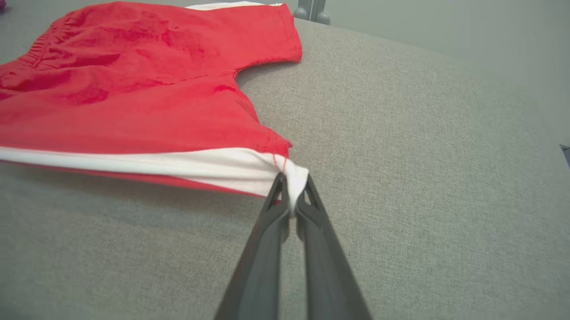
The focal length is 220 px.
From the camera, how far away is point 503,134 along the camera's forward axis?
289mm

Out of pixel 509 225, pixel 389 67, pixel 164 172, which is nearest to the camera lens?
pixel 164 172

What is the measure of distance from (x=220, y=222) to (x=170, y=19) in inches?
10.78

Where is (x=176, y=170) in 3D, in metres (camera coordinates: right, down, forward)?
(-0.075, 0.008, 0.151)

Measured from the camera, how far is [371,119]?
270 millimetres

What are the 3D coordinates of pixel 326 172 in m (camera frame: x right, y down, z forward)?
(0.044, 0.014, 0.231)

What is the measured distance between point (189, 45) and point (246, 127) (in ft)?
0.546

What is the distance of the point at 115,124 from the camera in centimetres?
19.0

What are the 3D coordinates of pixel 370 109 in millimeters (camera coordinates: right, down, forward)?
(109, -63, 278)

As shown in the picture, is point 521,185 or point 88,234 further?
point 521,185

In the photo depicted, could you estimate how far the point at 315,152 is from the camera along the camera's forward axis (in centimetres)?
24.0

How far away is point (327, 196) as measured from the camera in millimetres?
220

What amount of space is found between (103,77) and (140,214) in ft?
0.508

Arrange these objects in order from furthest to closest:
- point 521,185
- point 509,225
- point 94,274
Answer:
point 521,185
point 509,225
point 94,274

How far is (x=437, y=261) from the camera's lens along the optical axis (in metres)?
0.205

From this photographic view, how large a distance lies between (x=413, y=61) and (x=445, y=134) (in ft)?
0.476

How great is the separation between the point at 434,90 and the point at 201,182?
0.340m

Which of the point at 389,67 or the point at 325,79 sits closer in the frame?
the point at 325,79

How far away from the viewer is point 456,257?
0.680 ft

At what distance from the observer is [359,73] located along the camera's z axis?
309 millimetres

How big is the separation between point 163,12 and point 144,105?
16.2 centimetres

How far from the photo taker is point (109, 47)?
25.4 cm

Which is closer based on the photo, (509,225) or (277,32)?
(509,225)
